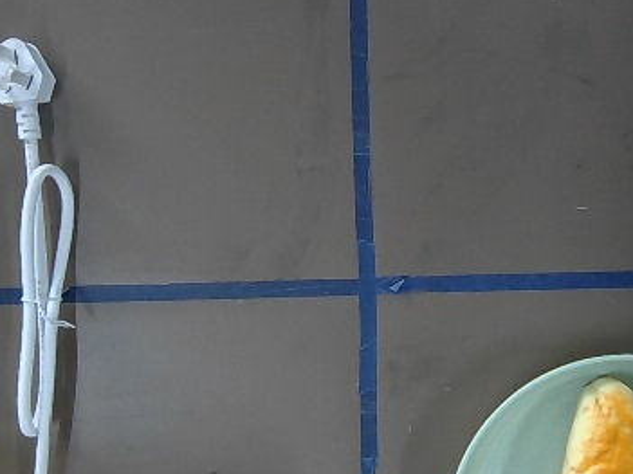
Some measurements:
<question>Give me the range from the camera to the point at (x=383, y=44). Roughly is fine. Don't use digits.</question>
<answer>forty-eight centimetres</answer>
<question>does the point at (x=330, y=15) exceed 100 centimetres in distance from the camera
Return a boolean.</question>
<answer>false</answer>
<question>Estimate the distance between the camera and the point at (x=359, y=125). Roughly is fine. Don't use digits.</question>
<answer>forty-eight centimetres</answer>
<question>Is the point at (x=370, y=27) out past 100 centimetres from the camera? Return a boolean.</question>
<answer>false</answer>
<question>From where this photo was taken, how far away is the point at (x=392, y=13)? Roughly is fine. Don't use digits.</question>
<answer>forty-eight centimetres</answer>
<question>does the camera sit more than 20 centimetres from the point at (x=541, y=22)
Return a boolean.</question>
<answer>true</answer>
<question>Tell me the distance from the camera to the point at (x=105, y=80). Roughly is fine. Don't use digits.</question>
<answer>forty-nine centimetres</answer>
